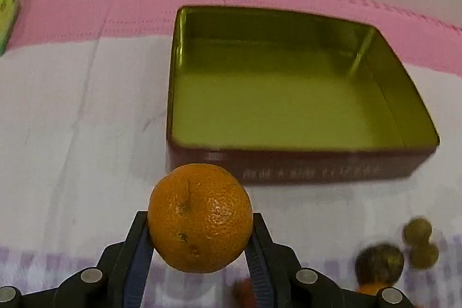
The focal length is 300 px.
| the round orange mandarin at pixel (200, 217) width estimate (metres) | 0.039 |
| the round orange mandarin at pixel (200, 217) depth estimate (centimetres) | 9.7 |
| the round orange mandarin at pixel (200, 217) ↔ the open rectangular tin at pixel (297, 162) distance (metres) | 0.121 |
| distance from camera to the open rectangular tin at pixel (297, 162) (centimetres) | 19.6 |
